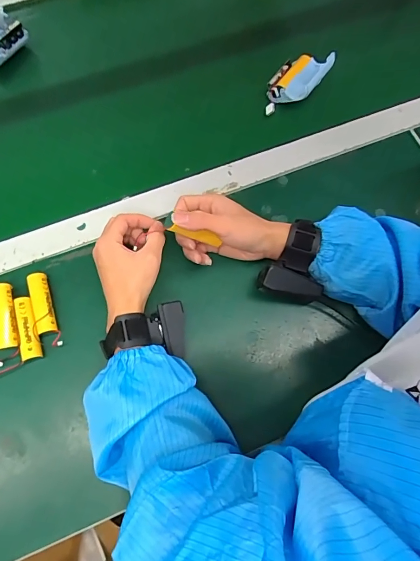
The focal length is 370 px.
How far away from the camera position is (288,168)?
19.92 inches

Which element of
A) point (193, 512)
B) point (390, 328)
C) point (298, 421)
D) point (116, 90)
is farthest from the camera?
point (116, 90)

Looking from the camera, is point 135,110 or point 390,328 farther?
point 135,110

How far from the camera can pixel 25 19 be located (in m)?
0.609

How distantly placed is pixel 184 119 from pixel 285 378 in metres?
0.398

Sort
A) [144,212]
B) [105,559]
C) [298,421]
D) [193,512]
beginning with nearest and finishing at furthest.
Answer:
[193,512], [298,421], [144,212], [105,559]

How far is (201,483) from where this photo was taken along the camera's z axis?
304 mm

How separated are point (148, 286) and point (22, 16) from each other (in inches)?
22.21

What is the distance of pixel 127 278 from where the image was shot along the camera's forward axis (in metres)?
0.377

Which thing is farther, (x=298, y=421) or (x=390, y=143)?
(x=390, y=143)

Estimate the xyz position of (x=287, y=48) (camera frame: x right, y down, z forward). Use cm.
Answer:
(12.9, -38.8, 62.9)

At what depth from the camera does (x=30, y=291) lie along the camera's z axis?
0.410 m

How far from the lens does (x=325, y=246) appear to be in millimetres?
412

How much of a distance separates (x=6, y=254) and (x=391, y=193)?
513mm

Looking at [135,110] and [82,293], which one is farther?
[135,110]

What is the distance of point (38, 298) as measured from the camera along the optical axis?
40.8 centimetres

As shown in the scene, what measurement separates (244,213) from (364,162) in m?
0.231

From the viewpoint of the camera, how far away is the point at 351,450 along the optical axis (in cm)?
21.6

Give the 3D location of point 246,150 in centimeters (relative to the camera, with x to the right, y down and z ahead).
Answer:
(5.7, -20.9, 59.7)

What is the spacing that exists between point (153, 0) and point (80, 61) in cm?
17.1

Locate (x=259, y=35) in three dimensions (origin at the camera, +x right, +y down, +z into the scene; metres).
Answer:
(0.078, -0.398, 0.607)

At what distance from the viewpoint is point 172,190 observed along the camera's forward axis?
485mm

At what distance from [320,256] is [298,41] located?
0.423 m
